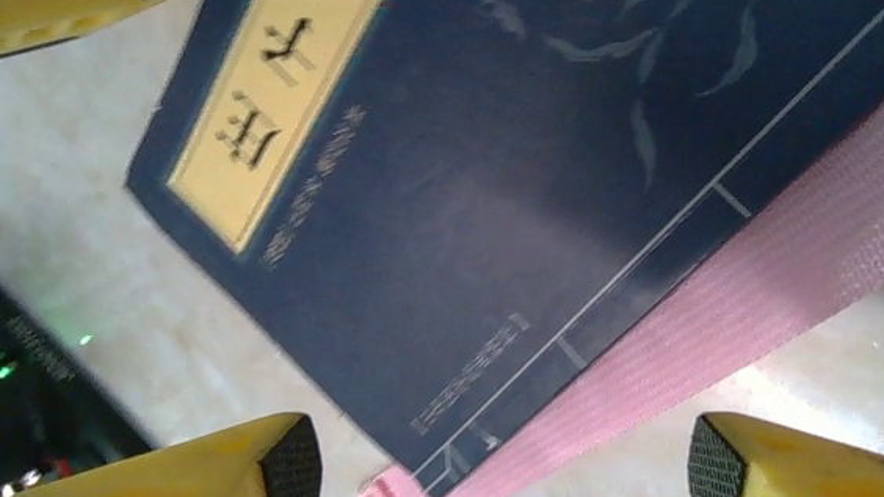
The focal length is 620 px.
Query: If the strap at (815, 253) is the target, which direction of camera turn would worsen the aim, right or left?
Result: left
Query: Sweeping a ruler's edge bottom-to-top across the picture, which object does it meet first, the strap at (815, 253) or the book at (518, 141)?
Result: the strap
Query: Seen from the camera, does reaching the book at (518, 141) from its right put the hand between the strap at (815, 253) and the book at (518, 141)?
Result: yes
